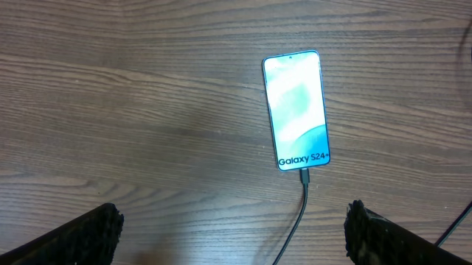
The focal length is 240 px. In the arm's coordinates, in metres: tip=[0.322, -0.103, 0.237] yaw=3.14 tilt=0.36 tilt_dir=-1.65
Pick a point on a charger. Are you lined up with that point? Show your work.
Charger: pixel (304, 181)
Where the gripper would land: (230, 140)
Offset right in the picture ≈ 0.106 m
Offset up in the picture ≈ -0.058 m
Picture right, in the arm's axes = (cos(yaw), sin(yaw)) = (cos(3.14), sin(3.14)) = (-1.000, 0.002)
Picture up, in the arm's axes = (-sin(yaw), cos(yaw)) = (-0.002, -1.000)
Move = offset right × picture right + offset up × picture up = 0.106 × (-1.000, 0.002) + (-0.058) × (-0.002, -1.000) = (-0.106, 0.058) m
Goal = tip + move = (0.322, -0.103) + (-0.106, 0.058) = (0.216, -0.045) m
Distance to move = √((-0.106)² + 0.058²) = 0.121 m
Lined up (within 0.02 m)? 0.121 ≥ 0.02, so no
